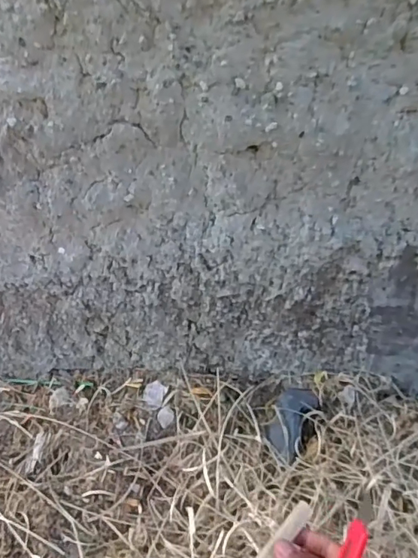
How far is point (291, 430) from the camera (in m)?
1.127
